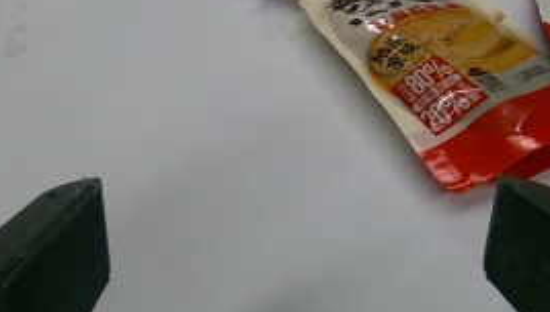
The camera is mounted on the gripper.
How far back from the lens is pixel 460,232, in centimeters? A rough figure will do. 16 centimeters.
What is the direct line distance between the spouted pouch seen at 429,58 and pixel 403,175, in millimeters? Best guess: 51 millimeters.
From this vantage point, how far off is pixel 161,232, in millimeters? It's 166 millimeters away.
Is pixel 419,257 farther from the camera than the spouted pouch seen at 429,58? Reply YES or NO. NO
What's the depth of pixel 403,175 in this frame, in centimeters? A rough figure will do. Depth: 18 centimeters.
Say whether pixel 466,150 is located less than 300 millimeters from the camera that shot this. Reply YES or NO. YES
